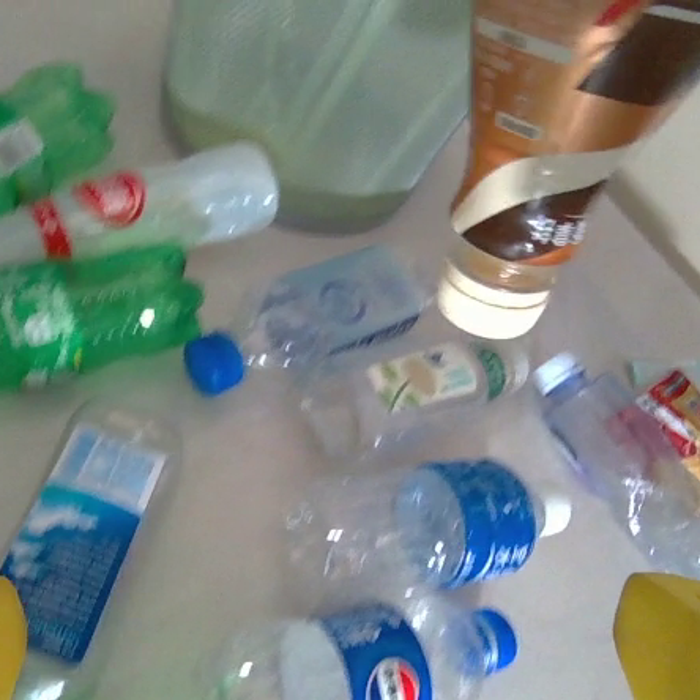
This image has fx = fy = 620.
If fog creeps into the image from the bottom edge, which of the green bottle near (21, 331) or the brown bottle near (558, 126) is swallowed first?
a: the green bottle b: the brown bottle
Answer:
a
Which direction word would mislead someone about where the cola bottle near (353, 686) is relative to the brown bottle near (558, 126), right or left?
a: right b: left
Answer:
a
Would the brown bottle near (558, 126) lead if the cola bottle near (353, 686) and the brown bottle near (558, 126) got reeled in toward the camera together?
a: yes b: no
Answer:
a
Adding atmospheric haze in post, where far objects fade toward gray, which of the brown bottle near (558, 126) or the cola bottle near (353, 686) would fade more toward gray?
a: the cola bottle b: the brown bottle
Answer:
a
Tearing strips off a print of this image starting at its top, which of the green bottle near (21, 331) or the cola bottle near (353, 686) is torn away first?
a: the cola bottle b: the green bottle
Answer:
b
